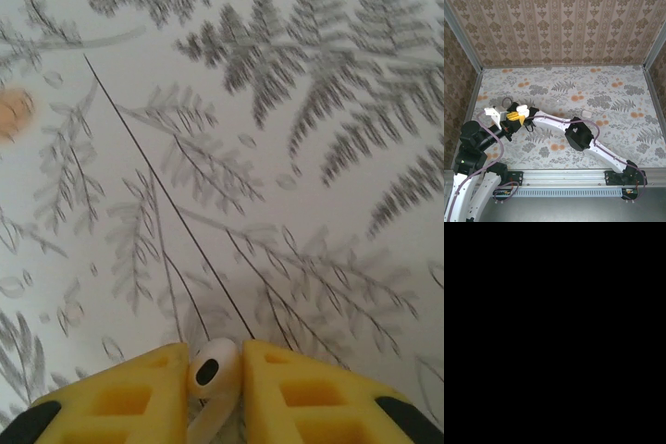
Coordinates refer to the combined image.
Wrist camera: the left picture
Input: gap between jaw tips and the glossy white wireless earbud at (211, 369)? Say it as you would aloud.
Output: seven millimetres
